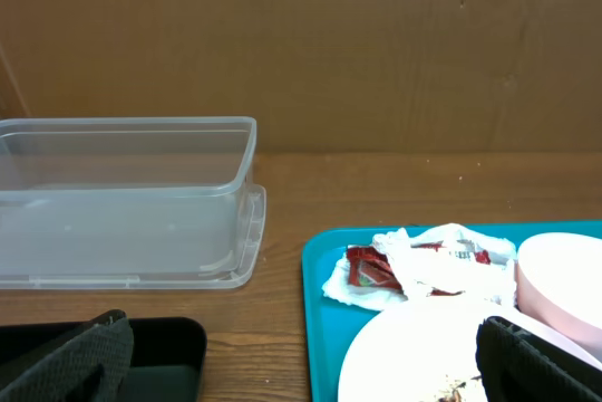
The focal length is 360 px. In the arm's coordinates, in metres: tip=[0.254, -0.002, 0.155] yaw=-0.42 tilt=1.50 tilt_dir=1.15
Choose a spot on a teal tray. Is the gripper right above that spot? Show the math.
Teal tray: pixel (336, 319)
Spot straight below the gripper: below the picture
Error right in the picture ≈ 0.027 m
Error up in the picture ≈ 0.147 m
Picture right, in the arm's axes = (cos(yaw), sin(yaw)) = (cos(-0.42), sin(-0.42)) = (0.913, -0.408)
Picture up, in the arm's axes = (-sin(yaw), cos(yaw)) = (0.408, 0.913)
Move = error right * picture right + error up * picture up = 0.027 * (0.913, -0.408) + 0.147 * (0.408, 0.913) = (0.085, 0.123) m
Goal = tip + move = (0.254, -0.002) + (0.085, 0.123) = (0.339, 0.121) m
Length of the move = sqrt(0.085^2 + 0.123^2) = 0.150 m
Lined up (within 0.02 m)? 0.150 >= 0.02, so no
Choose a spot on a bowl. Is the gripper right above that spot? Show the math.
Bowl: pixel (589, 292)
Spot straight below the gripper: below the picture
Error right in the picture ≈ 0.254 m
Error up in the picture ≈ 0.172 m
Picture right, in the arm's axes = (cos(yaw), sin(yaw)) = (cos(-0.42), sin(-0.42)) = (0.913, -0.408)
Picture up, in the arm's axes = (-sin(yaw), cos(yaw)) = (0.408, 0.913)
Move = error right * picture right + error up * picture up = 0.254 * (0.913, -0.408) + 0.172 * (0.408, 0.913) = (0.302, 0.053) m
Goal = tip + move = (0.254, -0.002) + (0.302, 0.053) = (0.556, 0.051) m
Length of the move = sqrt(0.302^2 + 0.053^2) = 0.307 m
Lined up (within 0.02 m)? 0.307 >= 0.02, so no
